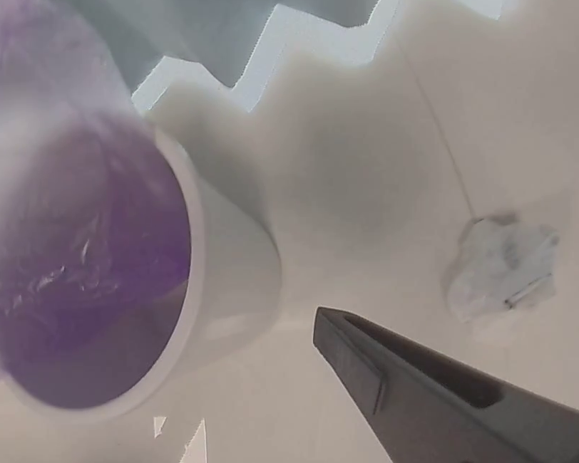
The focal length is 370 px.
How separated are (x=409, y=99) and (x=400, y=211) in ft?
0.43

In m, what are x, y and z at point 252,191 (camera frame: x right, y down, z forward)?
(-0.044, -0.049, 0.463)

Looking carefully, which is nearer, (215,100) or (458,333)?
(458,333)

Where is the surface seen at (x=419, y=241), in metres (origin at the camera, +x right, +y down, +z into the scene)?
(0.135, 0.013, 0.403)

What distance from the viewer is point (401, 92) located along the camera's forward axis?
1.422 ft

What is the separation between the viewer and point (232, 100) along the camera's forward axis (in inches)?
19.52

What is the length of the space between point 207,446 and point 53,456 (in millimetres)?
268

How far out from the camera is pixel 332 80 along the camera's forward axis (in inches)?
18.09

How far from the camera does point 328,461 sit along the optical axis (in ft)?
1.26

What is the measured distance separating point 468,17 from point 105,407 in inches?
21.32

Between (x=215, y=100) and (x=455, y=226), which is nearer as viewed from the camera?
(x=455, y=226)

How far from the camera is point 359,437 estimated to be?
382 millimetres

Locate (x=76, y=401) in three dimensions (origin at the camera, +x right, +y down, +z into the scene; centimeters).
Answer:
(-13.3, 12.4, 21.9)

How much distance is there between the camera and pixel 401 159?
16.58 inches

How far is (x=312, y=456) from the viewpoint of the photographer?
1.272 feet

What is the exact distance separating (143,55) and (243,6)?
7.15 inches

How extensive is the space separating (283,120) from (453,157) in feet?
0.67

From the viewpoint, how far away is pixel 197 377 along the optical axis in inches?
17.13

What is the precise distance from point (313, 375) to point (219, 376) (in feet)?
0.35

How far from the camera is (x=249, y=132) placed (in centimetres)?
47.9
